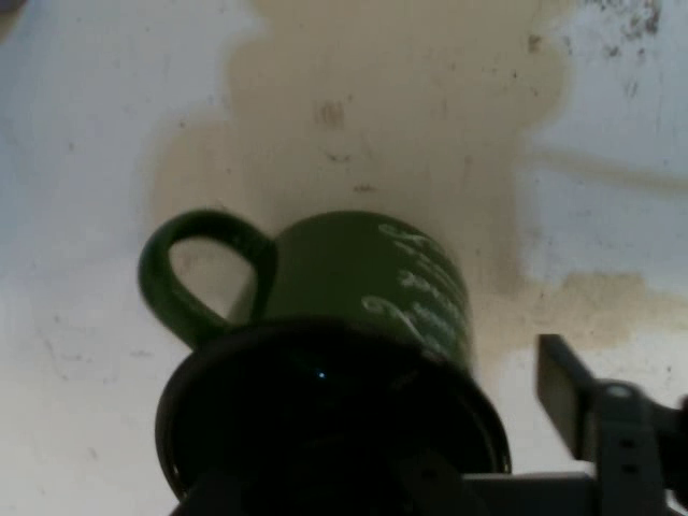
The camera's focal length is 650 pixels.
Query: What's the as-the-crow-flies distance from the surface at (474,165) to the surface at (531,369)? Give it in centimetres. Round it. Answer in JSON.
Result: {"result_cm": 8}
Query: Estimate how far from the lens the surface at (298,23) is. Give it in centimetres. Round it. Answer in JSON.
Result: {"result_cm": 19}
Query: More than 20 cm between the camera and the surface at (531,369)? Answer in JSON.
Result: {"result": true}
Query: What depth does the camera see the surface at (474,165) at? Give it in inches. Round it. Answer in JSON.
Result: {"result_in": 8}
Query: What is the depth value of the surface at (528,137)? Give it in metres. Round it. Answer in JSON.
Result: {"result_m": 0.20}
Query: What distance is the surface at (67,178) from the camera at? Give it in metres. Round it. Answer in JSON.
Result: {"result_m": 0.23}
